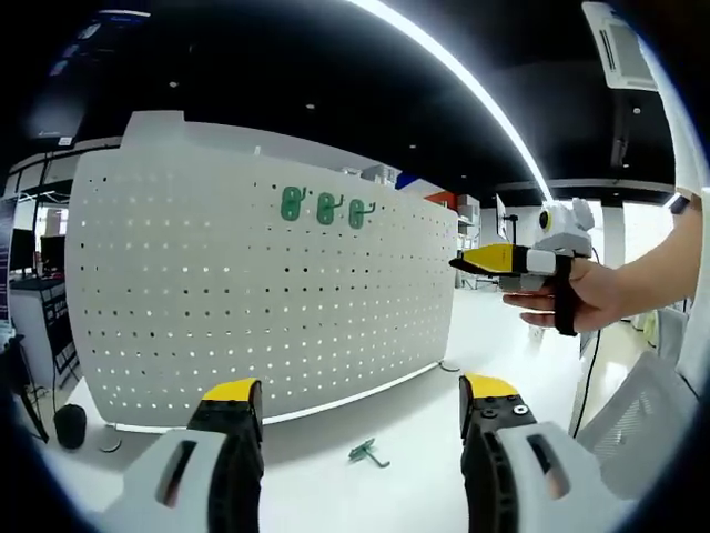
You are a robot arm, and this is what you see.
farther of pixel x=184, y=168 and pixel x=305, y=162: pixel x=305, y=162
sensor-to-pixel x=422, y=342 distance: 47 centimetres
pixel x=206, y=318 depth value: 23 centimetres
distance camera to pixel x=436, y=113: 231 centimetres
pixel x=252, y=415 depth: 7 centimetres
